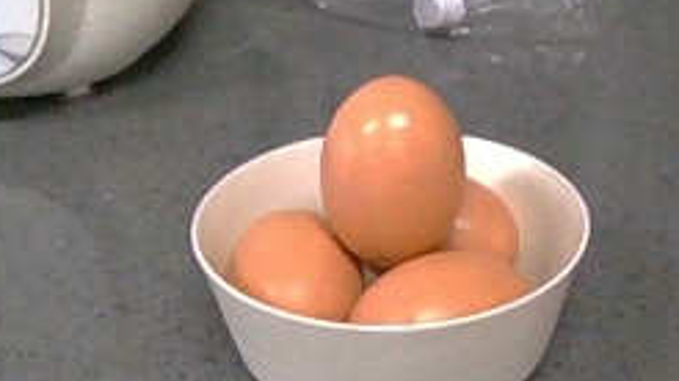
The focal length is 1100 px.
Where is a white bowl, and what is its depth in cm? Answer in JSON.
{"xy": [329, 368], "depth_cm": 29.7}
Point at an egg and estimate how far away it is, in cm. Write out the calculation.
Position in the image: (390, 153)
Endpoints: (393, 75), (393, 266)
Size in the image = 266 - 75 = 191 px
Real size ≈ 5.5 cm
Depth = focal length * real size / size in the image = 1100 * 5.5 / 191 = 31.7 cm
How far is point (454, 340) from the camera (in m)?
0.289
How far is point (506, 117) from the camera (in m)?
0.511
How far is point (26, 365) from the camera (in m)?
0.347
